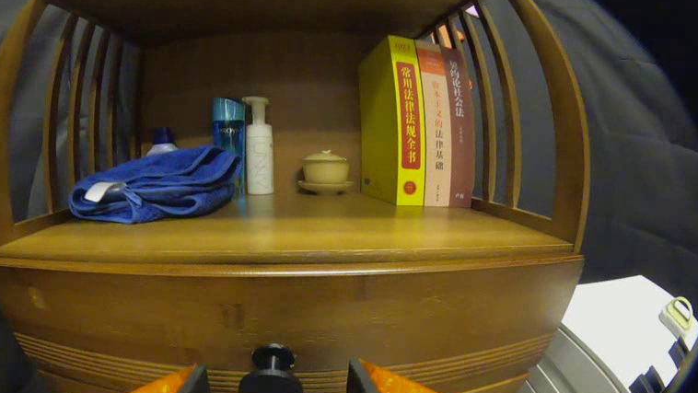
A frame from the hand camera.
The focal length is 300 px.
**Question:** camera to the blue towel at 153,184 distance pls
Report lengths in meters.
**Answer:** About 0.267 meters from the camera.

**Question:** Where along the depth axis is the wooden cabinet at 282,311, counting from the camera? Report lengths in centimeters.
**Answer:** Maybe 17.8 centimeters.

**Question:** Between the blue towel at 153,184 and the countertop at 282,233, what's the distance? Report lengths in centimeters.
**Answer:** 16.0 centimeters

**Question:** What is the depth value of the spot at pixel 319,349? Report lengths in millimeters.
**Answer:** It's roughly 187 millimeters from the lens.

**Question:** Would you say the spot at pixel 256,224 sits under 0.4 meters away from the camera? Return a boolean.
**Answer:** true

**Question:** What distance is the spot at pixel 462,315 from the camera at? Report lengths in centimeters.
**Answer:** 20.9 centimeters or so.

